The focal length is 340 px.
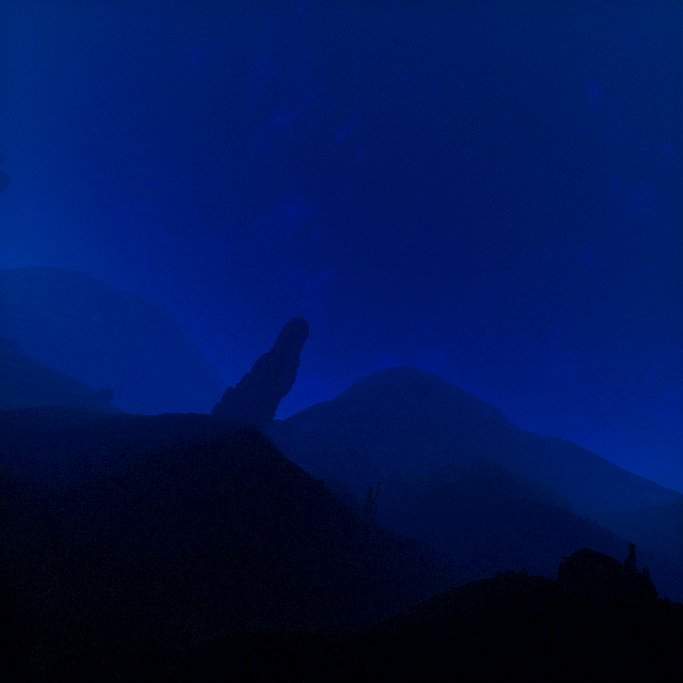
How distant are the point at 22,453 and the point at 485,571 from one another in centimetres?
5429

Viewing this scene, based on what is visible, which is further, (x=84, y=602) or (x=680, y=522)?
(x=680, y=522)

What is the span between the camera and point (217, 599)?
20812 millimetres

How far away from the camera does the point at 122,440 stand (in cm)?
4388

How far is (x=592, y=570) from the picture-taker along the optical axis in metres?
17.0

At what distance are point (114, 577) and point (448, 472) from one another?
187 ft

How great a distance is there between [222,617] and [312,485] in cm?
1436

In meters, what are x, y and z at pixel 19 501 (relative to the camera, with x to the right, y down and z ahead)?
(-23.89, 11.85, 25.36)

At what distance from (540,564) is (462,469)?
78.7ft

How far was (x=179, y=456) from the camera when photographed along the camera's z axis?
3378 centimetres

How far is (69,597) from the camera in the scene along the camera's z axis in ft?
48.9

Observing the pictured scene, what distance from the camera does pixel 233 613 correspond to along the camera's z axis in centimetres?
1995

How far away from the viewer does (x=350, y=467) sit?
70312mm

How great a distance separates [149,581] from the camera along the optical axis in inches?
797

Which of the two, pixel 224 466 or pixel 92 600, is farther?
pixel 224 466

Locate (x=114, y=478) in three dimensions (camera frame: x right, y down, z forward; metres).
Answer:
(-20.16, 12.19, 30.36)

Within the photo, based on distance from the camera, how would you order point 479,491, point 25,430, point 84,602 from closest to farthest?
point 84,602, point 25,430, point 479,491

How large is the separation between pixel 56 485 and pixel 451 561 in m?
42.2

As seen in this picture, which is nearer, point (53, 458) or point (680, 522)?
point (53, 458)

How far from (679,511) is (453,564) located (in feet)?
143

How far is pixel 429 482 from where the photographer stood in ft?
189

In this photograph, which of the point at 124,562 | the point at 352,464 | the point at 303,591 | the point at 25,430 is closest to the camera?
the point at 124,562

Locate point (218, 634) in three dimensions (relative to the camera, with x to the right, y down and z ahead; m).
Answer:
(-6.16, 14.65, 17.08)
